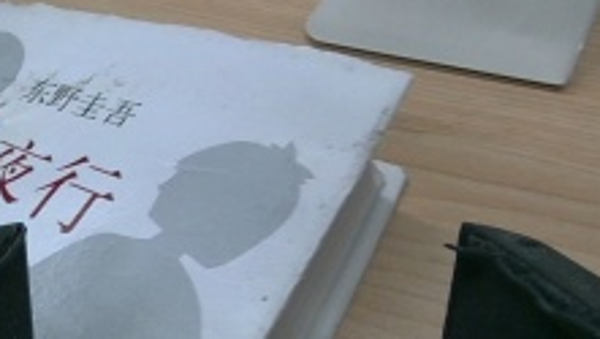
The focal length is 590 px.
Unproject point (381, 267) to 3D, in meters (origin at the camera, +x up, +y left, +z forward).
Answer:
(-0.025, -0.020, 0.154)

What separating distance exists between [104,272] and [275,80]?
0.06 m

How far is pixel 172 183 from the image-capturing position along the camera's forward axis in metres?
0.12

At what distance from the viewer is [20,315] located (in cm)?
7.9

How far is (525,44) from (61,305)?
15.5 cm

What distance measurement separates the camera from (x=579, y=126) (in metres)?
0.18

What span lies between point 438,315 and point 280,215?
0.05 metres

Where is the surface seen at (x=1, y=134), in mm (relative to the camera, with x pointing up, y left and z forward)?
(9, 75, 139)

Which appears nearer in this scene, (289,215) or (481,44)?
(289,215)

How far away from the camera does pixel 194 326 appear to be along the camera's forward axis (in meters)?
0.10

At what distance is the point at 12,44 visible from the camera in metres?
0.16

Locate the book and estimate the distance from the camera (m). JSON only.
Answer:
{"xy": [131, 231], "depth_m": 0.115}

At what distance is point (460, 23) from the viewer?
205 mm

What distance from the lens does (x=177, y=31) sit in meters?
0.15

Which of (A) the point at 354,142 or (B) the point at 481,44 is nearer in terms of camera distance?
(A) the point at 354,142

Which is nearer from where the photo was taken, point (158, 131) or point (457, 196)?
point (158, 131)

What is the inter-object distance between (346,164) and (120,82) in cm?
6.1

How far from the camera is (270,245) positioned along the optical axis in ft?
0.37
